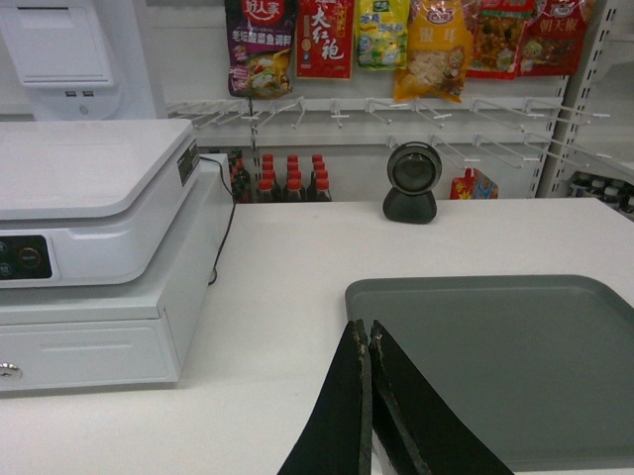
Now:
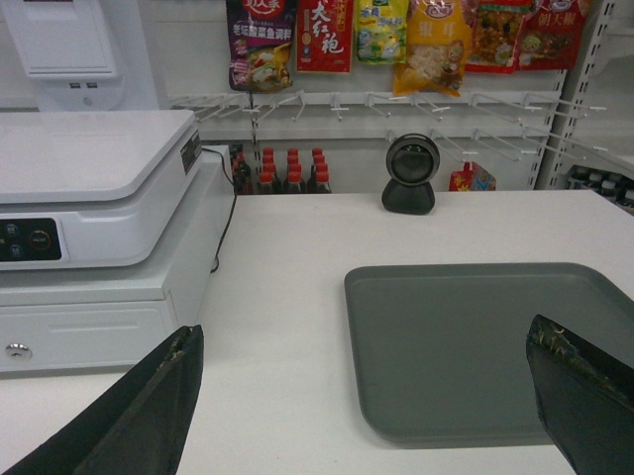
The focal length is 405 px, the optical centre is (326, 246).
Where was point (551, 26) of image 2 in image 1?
[552, 32]
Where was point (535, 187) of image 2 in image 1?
[537, 193]
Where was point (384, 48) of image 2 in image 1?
[385, 55]
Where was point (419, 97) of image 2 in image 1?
[420, 103]
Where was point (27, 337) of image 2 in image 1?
[16, 357]
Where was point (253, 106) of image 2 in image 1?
[252, 112]
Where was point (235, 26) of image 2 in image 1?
[234, 32]
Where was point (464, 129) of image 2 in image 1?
[465, 135]
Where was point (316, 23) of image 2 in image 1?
[316, 29]
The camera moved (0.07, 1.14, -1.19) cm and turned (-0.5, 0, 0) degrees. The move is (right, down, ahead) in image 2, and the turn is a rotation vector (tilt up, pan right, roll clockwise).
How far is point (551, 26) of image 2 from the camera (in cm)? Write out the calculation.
Same point in image 1: (552, 32)
Lens distortion: small
Corrected for the turn = (552, 32) rotated by (0.5, 0, 0) degrees = (553, 27)
Parallax in x = 553 − 551 = 2 px, too small to triangulate
Depth ≈ 100.5 cm
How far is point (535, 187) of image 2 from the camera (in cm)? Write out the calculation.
Same point in image 1: (537, 193)
Lens distortion: small
Corrected for the turn = (537, 193) rotated by (0.5, 0, 0) degrees = (537, 189)
Parallax in x = 537 − 535 = 2 px, too small to triangulate
Depth ≈ 131.5 cm
